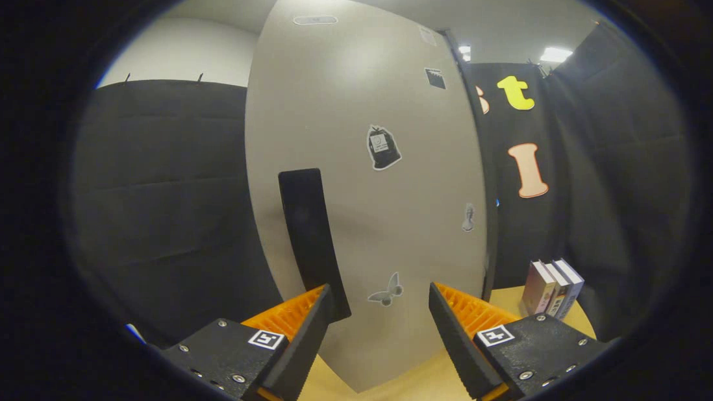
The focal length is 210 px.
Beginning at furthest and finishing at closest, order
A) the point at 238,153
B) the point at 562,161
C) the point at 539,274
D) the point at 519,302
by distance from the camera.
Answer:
1. the point at 238,153
2. the point at 562,161
3. the point at 519,302
4. the point at 539,274

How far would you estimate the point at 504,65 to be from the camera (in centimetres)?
76.9

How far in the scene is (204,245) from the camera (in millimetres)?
830

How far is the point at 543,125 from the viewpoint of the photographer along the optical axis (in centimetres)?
70.7

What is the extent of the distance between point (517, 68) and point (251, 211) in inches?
71.71

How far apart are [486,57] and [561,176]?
36.34 inches

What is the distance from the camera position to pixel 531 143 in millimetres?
752

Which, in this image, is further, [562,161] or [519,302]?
[562,161]

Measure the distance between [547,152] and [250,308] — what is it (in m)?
1.827

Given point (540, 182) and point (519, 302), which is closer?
point (519, 302)

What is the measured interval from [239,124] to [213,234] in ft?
2.360

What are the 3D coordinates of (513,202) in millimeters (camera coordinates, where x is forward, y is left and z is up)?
(815, -741, -13)

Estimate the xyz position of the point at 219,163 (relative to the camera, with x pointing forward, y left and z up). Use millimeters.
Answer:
(953, 742, 215)

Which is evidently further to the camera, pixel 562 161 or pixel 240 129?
pixel 240 129

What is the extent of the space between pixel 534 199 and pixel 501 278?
48.4cm

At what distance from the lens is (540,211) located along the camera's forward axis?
2.425 feet

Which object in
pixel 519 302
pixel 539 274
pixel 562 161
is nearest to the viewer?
pixel 539 274

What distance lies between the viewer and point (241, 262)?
97.2 cm

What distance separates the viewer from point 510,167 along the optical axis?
32.27 inches

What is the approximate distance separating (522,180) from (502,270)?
0.533 m

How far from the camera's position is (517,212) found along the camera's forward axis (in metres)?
0.802

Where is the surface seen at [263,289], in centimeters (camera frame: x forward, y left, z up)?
(102.3, 53.6, -57.0)

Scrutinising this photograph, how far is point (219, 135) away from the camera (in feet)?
3.124
